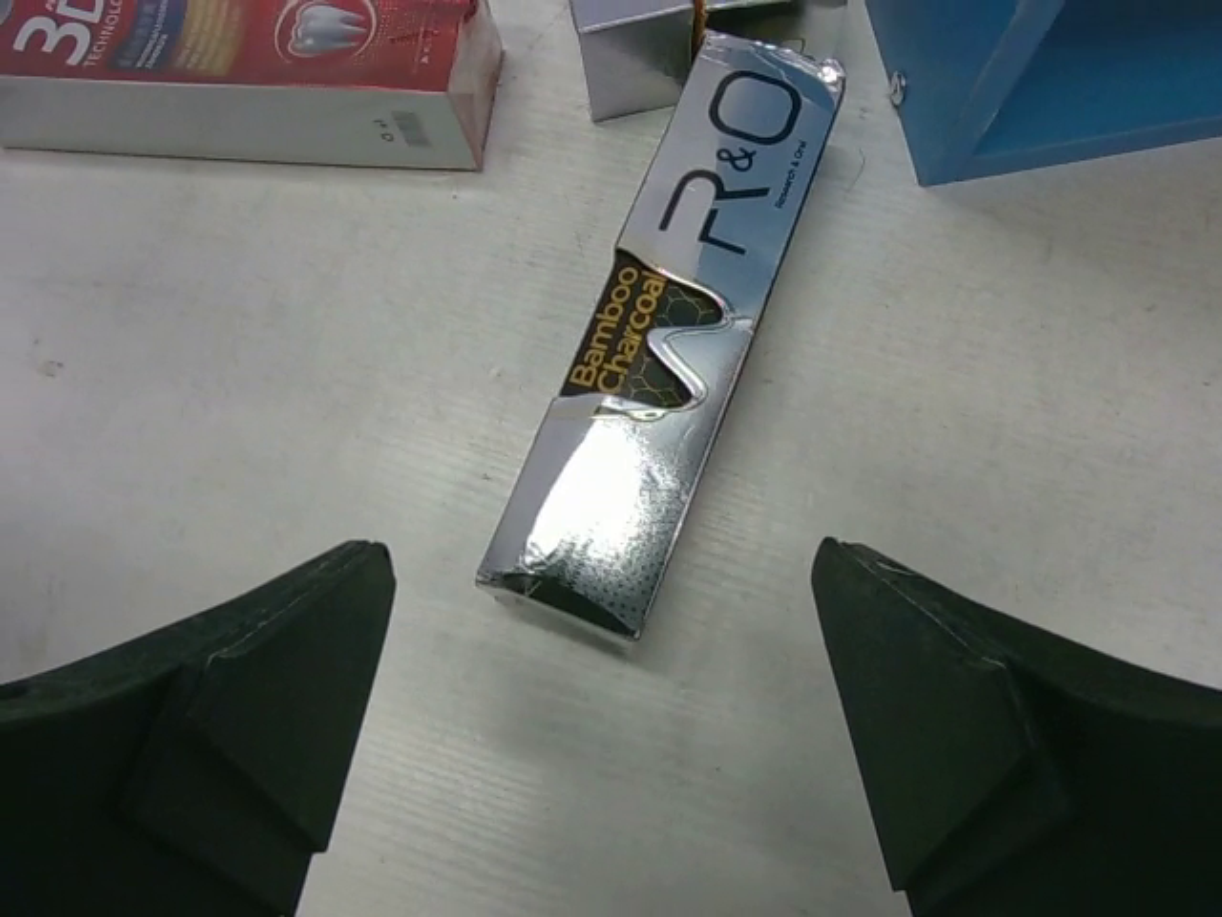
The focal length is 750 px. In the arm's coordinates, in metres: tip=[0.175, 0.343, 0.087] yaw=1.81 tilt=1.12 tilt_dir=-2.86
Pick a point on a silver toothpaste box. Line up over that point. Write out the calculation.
Silver toothpaste box: at (604, 488)
Where the gripper would land: (608, 572)
Offset right in the picture ≈ -0.001 m
Offset up in the picture ≈ 0.022 m
Picture right, in the arm's axes = (cos(yaw), sin(yaw)) = (cos(1.81), sin(1.81)) = (-0.237, 0.972)
Picture up, in the arm's axes = (-sin(yaw), cos(yaw)) = (-0.972, -0.237)
Move = offset right × picture right + offset up × picture up = -0.001 × (-0.237, 0.972) + 0.022 × (-0.972, -0.237) = (-0.021, -0.006) m
Goal = tip + move = (0.175, 0.343) + (-0.021, -0.006) = (0.154, 0.337) m
Length of the move = √((-0.021)² + (-0.006)²) = 0.022 m
Already lined up (within 0.02 m)? 0.022 ≥ 0.02, so no
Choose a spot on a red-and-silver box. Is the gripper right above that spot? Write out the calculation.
Red-and-silver box: at (270, 81)
Where the gripper would land: (608, 572)
Offset right in the picture ≈ -0.111 m
Offset up in the picture ≈ 0.158 m
Picture right, in the arm's axes = (cos(yaw), sin(yaw)) = (cos(1.81), sin(1.81)) = (-0.237, 0.972)
Picture up, in the arm's axes = (-sin(yaw), cos(yaw)) = (-0.972, -0.237)
Move = offset right × picture right + offset up × picture up = -0.111 × (-0.237, 0.972) + 0.158 × (-0.972, -0.237) = (-0.127, -0.145) m
Goal = tip + move = (0.175, 0.343) + (-0.127, -0.145) = (0.048, 0.198) m
Length of the move = √((-0.127)² + (-0.145)²) = 0.193 m
Lined up (within 0.02 m)? 0.193 ≥ 0.02, so no
